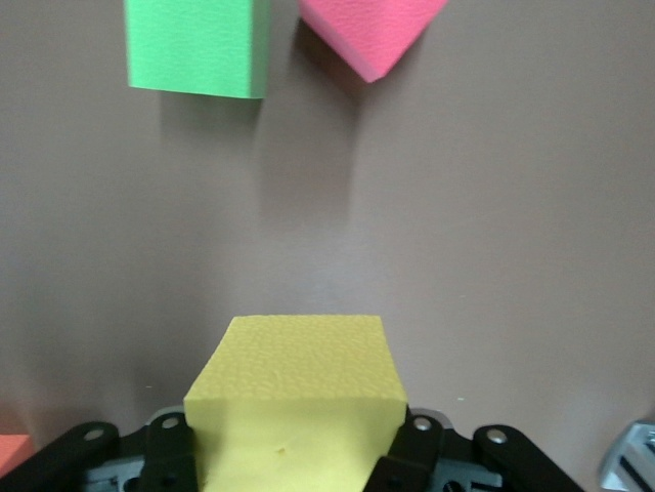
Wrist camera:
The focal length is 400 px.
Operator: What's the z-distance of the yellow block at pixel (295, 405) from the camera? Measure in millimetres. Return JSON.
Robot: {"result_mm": 106}
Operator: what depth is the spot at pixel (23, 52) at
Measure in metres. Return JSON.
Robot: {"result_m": 0.247}
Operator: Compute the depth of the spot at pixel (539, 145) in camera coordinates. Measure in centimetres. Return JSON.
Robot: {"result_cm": 27.3}
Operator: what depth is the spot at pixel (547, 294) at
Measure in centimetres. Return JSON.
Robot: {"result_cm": 31.3}
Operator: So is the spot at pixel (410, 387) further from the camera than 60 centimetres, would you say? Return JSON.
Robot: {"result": false}
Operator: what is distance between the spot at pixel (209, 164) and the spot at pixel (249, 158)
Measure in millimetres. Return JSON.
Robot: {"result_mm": 28}
